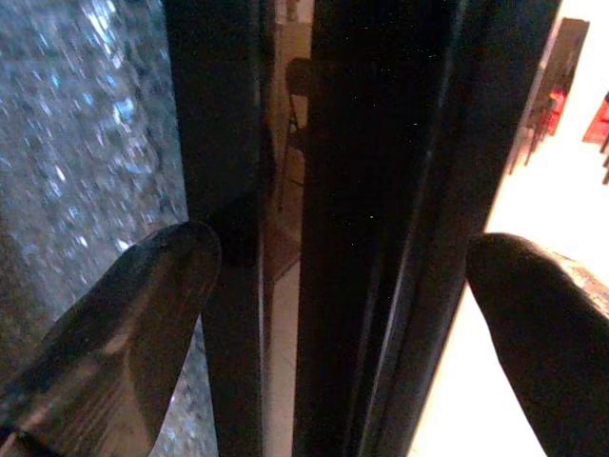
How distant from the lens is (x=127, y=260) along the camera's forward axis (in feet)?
0.234

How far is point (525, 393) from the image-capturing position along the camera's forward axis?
7.3 centimetres

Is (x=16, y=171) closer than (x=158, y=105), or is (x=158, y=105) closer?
(x=158, y=105)

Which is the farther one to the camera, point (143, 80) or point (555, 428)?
point (143, 80)

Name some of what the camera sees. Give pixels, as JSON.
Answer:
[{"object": "dark fridge door", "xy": [381, 190]}]

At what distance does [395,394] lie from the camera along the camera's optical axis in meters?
0.142

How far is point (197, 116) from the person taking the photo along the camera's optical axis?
0.282ft

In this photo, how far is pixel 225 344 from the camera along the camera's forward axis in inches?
4.70

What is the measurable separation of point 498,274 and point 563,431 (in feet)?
0.103

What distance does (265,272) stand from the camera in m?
0.107

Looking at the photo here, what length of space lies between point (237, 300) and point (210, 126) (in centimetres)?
5.0

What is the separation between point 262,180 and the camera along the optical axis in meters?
0.092

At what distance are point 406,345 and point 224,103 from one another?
9.7 cm

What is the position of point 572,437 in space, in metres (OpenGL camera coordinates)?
(0.044, -0.035, -0.063)

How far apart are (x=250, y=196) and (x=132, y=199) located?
32 millimetres

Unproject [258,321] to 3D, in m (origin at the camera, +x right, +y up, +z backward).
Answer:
(-0.013, -0.028, -0.113)

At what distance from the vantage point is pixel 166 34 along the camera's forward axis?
7.8 cm

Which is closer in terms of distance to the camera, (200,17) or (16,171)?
(200,17)
